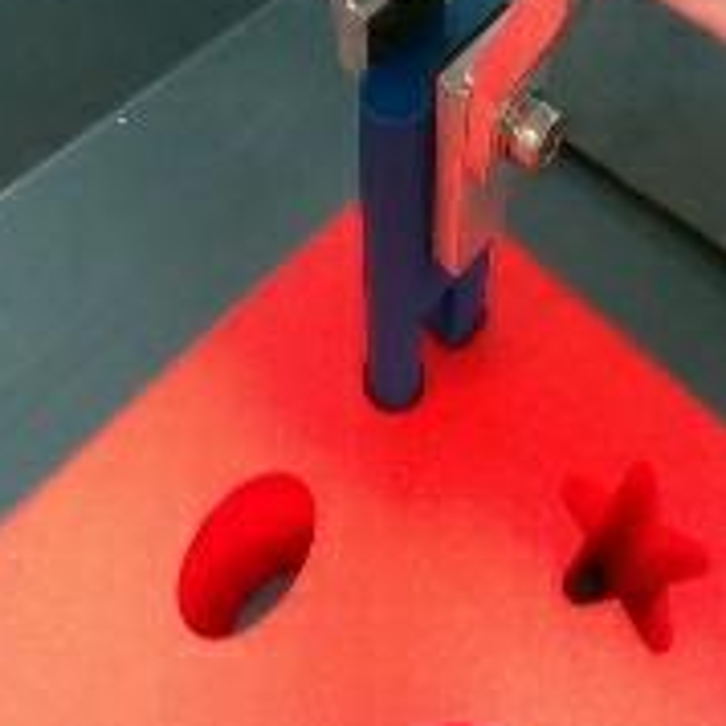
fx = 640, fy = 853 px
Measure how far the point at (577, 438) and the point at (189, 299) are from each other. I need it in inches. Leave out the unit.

6.3

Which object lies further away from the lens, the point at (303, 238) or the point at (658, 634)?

point at (303, 238)

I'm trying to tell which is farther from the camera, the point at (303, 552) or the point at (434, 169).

point at (303, 552)

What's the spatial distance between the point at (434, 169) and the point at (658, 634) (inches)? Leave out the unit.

4.0

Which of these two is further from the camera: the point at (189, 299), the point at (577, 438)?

point at (189, 299)

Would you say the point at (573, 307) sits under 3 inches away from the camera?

No.

